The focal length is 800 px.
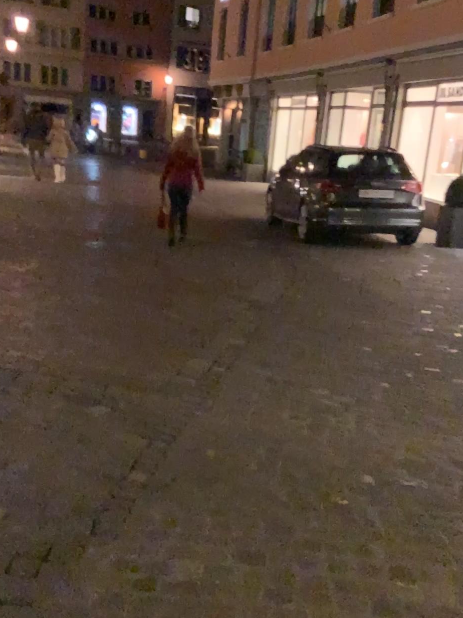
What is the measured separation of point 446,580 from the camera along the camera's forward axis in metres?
2.53

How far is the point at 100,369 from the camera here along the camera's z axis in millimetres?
4645

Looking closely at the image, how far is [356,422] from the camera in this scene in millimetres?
4003

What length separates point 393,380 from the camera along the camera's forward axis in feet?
15.6

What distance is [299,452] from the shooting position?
3.57 metres

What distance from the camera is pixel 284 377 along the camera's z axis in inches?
186

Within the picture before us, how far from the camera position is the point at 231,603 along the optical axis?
2.37 m

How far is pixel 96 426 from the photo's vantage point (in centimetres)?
375

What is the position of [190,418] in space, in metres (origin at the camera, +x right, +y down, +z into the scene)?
(-0.20, 0.54, 3.95)

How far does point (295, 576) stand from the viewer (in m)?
2.53

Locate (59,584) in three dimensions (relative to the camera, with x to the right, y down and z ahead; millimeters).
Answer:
(-533, 850, 2429)
